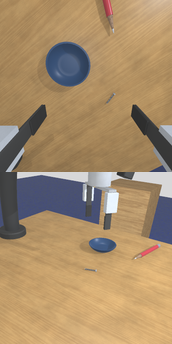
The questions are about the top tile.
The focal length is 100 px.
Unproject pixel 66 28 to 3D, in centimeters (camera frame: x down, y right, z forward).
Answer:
(-11.0, -3.8, 18.9)

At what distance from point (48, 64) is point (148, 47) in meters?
0.210

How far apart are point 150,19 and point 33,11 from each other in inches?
8.71

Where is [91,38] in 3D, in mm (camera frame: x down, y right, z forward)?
(-95, 11, 196)

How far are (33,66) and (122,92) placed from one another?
0.686 ft

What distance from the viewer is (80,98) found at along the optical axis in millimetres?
237

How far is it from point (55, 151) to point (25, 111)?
148 millimetres

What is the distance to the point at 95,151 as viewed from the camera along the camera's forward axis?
29.4 cm

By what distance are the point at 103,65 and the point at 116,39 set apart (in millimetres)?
57

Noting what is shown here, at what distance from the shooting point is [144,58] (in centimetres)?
21.1

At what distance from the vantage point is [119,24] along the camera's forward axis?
0.189 meters

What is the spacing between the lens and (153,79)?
0.746 ft

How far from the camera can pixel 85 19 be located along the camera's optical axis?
0.185m

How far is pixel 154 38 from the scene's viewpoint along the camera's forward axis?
0.199 m

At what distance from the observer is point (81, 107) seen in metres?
0.245

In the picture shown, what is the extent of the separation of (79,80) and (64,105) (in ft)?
0.259

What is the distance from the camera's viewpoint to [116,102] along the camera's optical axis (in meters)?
0.244

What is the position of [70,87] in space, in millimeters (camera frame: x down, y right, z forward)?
(5, -35, 227)
